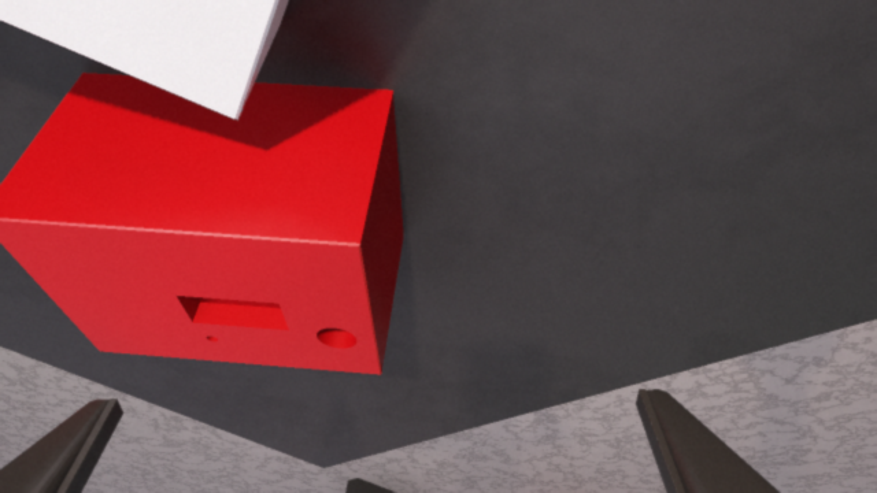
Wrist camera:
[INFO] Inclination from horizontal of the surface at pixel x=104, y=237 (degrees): 0
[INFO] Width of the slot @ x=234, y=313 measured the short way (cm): 1.7
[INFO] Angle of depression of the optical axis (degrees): 38
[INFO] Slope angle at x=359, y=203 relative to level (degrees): 90
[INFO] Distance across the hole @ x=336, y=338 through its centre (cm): 1.4
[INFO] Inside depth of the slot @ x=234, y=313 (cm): 0.8
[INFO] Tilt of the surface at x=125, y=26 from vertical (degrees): 90
